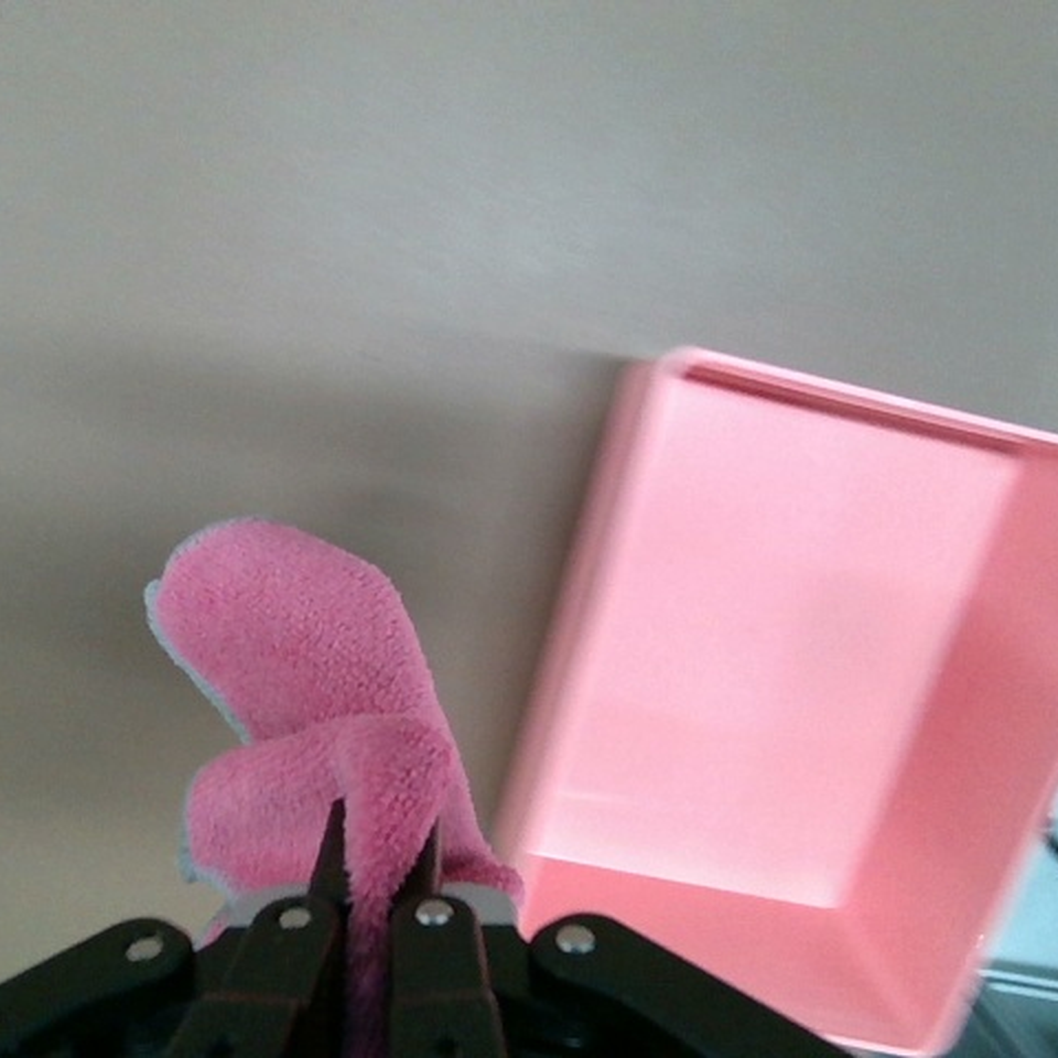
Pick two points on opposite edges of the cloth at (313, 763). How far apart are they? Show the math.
Real size: about 5.5 cm
Endpoints: (187, 816), (441, 710)
Size in the image = sqrt((441 - 187)^2 + (816 - 710)^2) = 275 px
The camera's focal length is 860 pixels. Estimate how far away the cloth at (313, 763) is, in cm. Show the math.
Depth = focal length * real size / size in the image = 860 * 5.5 / 275 = 17.2 cm
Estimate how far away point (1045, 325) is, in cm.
44.5
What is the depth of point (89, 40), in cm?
40.3
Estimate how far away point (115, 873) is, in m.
0.517
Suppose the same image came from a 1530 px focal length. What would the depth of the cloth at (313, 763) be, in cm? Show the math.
Depth = focal length * real size / size in the image = 1530 * 5.5 / 275 = 30.6 cm
